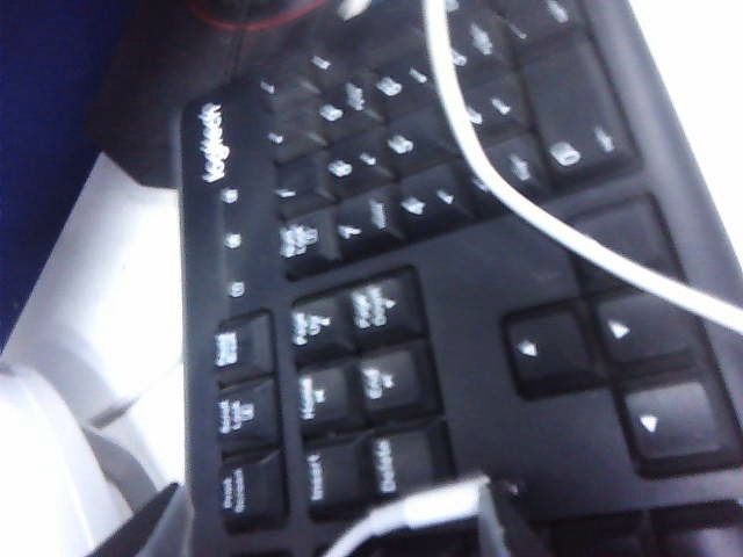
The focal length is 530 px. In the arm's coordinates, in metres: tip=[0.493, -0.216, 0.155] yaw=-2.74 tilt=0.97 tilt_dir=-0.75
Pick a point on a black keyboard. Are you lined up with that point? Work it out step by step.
Black keyboard: at (464, 301)
Spot straight below the gripper: (411, 488)
Offset right in the image ≈ 0.014 m
Offset up in the image ≈ 0.044 m
Image right, in the arm's axes = (cos(yaw), sin(yaw)) = (cos(-2.74), sin(-2.74)) = (-0.920, -0.391)
Image up, in the arm's axes = (-sin(yaw), cos(yaw)) = (0.391, -0.920)
Move = offset right * image right + offset up * image up = 0.014 * (-0.920, -0.391) + 0.044 * (0.391, -0.920) = (0.004, -0.046) m
Target = tip + move = (0.493, -0.216) + (0.004, -0.046) = (0.497, -0.262) m
Length of the move = sqrt(0.004^2 + (-0.046)^2) = 0.046 m
Lined up (within 0.02 m)? 0.046 >= 0.02, so no
